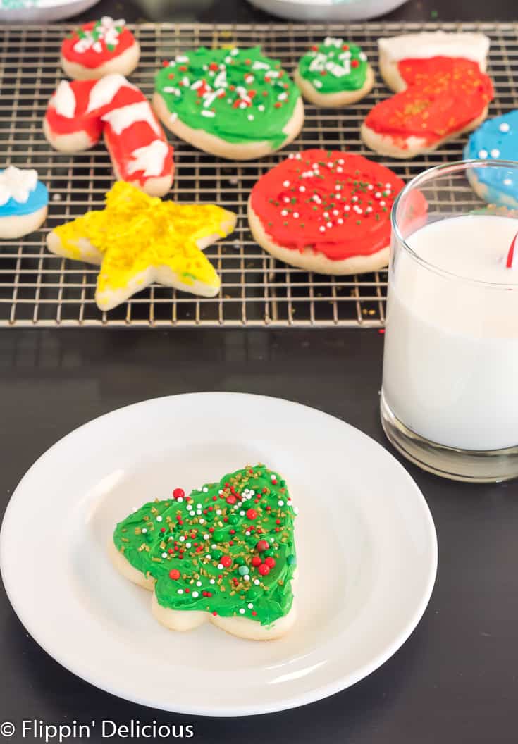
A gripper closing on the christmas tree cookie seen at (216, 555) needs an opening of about 8 cm.
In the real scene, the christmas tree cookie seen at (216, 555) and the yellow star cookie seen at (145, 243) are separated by 20 cm, point to point.
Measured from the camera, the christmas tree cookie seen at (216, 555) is 57 cm away.
